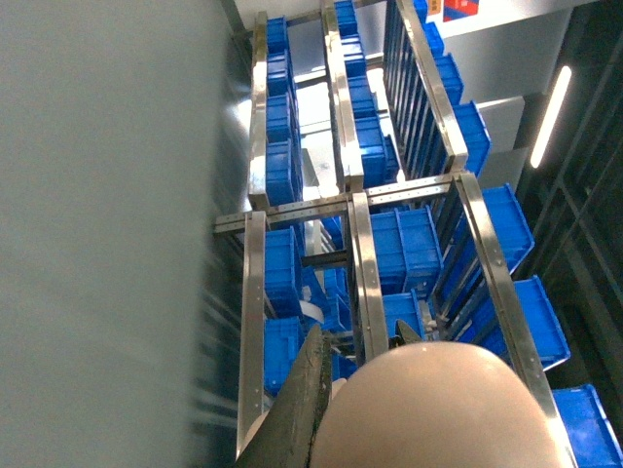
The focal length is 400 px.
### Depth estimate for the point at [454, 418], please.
~0.2 ft.

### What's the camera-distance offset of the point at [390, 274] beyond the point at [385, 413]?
~5.8 ft.

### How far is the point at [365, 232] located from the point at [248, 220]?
~2.1 ft.

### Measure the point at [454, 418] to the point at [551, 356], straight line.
~5.7 ft.

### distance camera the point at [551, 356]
~5.0 ft.

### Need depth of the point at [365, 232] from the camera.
~6.3 ft.

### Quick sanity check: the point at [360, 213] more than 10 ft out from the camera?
No.

